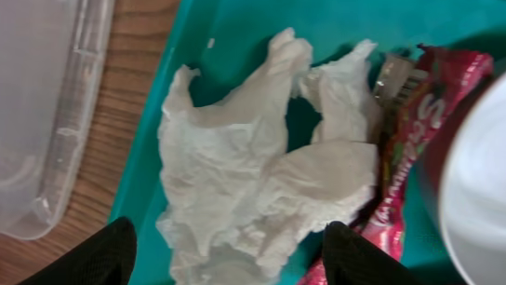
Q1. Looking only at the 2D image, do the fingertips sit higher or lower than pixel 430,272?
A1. higher

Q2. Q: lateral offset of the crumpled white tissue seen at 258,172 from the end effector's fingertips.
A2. right by 1.3 cm

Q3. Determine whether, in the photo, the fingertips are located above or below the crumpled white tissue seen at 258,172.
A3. below

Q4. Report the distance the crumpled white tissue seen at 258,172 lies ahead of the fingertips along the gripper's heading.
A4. 4.0 cm

